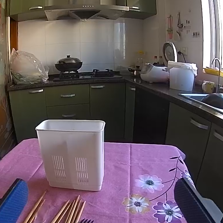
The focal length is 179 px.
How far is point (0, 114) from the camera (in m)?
1.521
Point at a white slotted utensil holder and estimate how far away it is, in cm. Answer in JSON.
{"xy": [72, 153], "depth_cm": 36.9}
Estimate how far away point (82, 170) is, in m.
0.385
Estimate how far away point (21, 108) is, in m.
1.786
